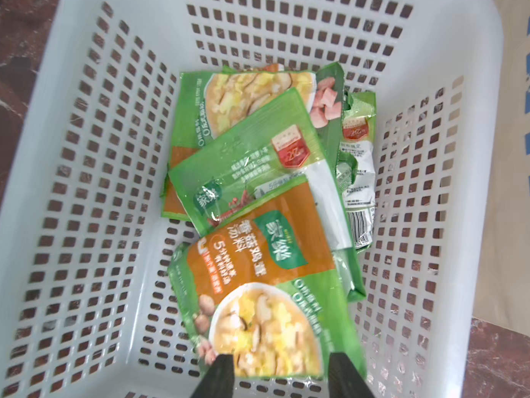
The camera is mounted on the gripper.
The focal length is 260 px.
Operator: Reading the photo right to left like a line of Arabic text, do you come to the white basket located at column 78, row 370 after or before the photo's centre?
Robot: After
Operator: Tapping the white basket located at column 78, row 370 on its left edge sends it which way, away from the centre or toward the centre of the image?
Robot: Toward the centre
